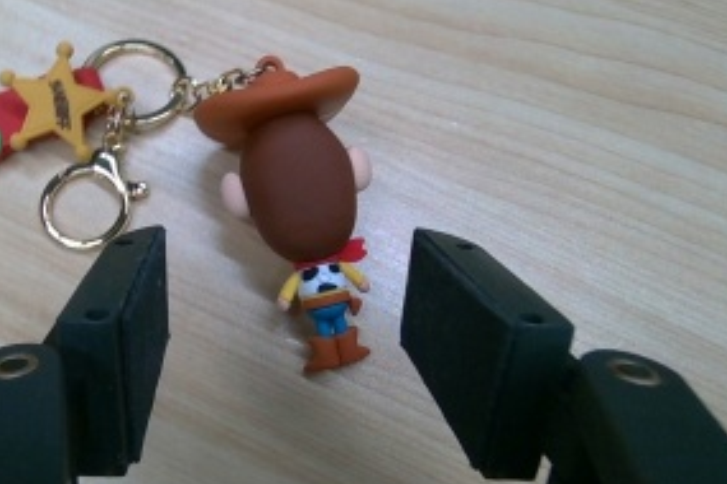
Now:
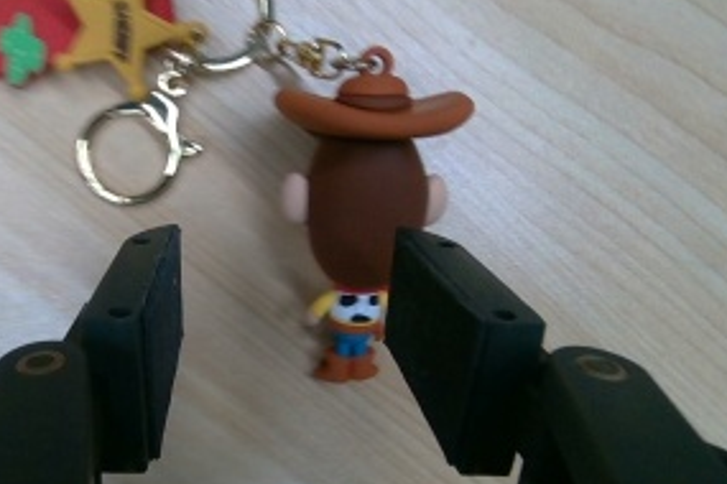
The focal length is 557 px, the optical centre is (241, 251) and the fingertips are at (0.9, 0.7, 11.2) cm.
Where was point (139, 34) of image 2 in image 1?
[74, 103]
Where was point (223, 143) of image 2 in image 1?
[167, 182]
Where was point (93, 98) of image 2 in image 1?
[47, 170]
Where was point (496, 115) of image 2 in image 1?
[400, 111]
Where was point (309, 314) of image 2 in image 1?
[280, 301]
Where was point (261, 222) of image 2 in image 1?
[219, 240]
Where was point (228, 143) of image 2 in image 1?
[172, 181]
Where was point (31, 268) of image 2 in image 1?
[7, 325]
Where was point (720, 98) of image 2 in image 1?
[589, 58]
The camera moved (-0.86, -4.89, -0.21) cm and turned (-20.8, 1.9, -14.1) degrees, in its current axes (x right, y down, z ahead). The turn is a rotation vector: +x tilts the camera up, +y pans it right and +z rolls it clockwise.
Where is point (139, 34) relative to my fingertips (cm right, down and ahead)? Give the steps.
Same point in image 1: (74, 103)
Lens distortion: small
Without the rotation = (74, 103) rotated by (20.8, -1.9, 14.1) degrees = (96, -201)
Shift in y = -201 - 34 = -235 px
Pixels from centre = -201 - 251 = -452 px
Depth = (focal length * move down - pixels from centre * move ahead) / shift = (557 * (-4.89) - (-452) * (-0.21)) / (-235) = (-2723.73 - 94.92) / (-235) = -2818.65 / (-235) = 12.0 cm
Right of the camera = (x - centre x) * depth / focal length = (139 - 241) * 12.0 / 557 = -2.2 cm
Down from the camera = (y - centre y) * depth / focal length = (34 - 251) * 12.0 / 557 = -4.7 cm
From the fingertips = (right, down, depth) - fingertips = (-2.2, -4.7, 12.0) - (0.9, 0.7, 11.2) = (-3.1, -5.4, 0.8) cm
Between the fingers? no
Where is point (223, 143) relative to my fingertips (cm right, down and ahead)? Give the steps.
Same point in image 1: (167, 182)
Lens distortion: small
Without the rotation = (167, 182) rotated by (20.8, -1.9, 14.1) degrees = (186, -64)
Shift in y = -64 - 143 = -207 px
Pixels from centre = -64 - 251 = -315 px
Depth = (focal length * move down - pixels from centre * move ahead) / shift = (557 * (-4.89) - (-315) * (-0.21)) / (-207) = (-2723.73 - 66.15) / (-207) = -2789.88 / (-207) = 13.5 cm
Right of the camera = (x - centre x) * depth / focal length = (223 - 241) * 13.5 / 557 = -0.4 cm
Down from the camera = (y - centre y) * depth / focal length = (143 - 251) * 13.5 / 557 = -2.6 cm
From the fingertips = (right, down, depth) - fingertips = (-0.4, -2.6, 13.5) - (0.9, 0.7, 11.2) = (-1.3, -3.3, 2.3) cm
Between the fingers? no
